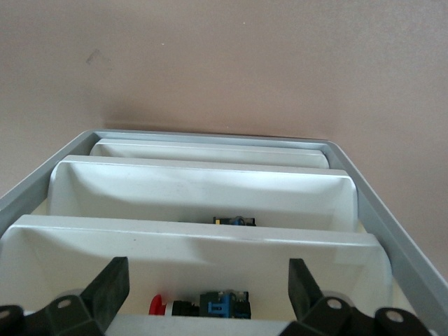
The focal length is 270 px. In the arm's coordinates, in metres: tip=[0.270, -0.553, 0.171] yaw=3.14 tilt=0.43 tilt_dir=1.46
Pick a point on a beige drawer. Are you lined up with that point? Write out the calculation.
Beige drawer: at (203, 241)
Spot straight below the gripper: (208, 273)
Offset right in the picture ≈ -0.006 m
Offset up in the picture ≈ 0.005 m
Picture right, in the arm's axes = (cos(yaw), sin(yaw)) = (cos(3.14), sin(3.14)) = (-1.000, 0.002)
Picture up, in the arm's axes = (-sin(yaw), cos(yaw)) = (-0.002, -1.000)
Move = offset right × picture right + offset up × picture up = -0.006 × (-1.000, 0.002) + 0.005 × (-0.002, -1.000) = (0.006, -0.005) m
Goal = tip + move = (0.270, -0.553) + (0.006, -0.005) = (0.276, -0.558) m
Distance to move = √(0.006² + (-0.005)²) = 0.008 m
Lined up (within 0.02 m)? 0.008 < 0.02, so yes
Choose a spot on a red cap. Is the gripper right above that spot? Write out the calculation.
Red cap: at (156, 306)
Spot straight below the gripper: (208, 273)
Offset right in the picture ≈ -0.048 m
Offset up in the picture ≈ -0.062 m
Picture right, in the arm's axes = (cos(yaw), sin(yaw)) = (cos(3.14), sin(3.14)) = (-1.000, 0.002)
Picture up, in the arm's axes = (-sin(yaw), cos(yaw)) = (-0.002, -1.000)
Move = offset right × picture right + offset up × picture up = -0.048 × (-1.000, 0.002) + (-0.062) × (-0.002, -1.000) = (0.048, 0.062) m
Goal = tip + move = (0.270, -0.553) + (0.048, 0.062) = (0.318, -0.491) m
Distance to move = √(0.048² + 0.062²) = 0.078 m
Lined up (within 0.02 m)? 0.078 ≥ 0.02, so no
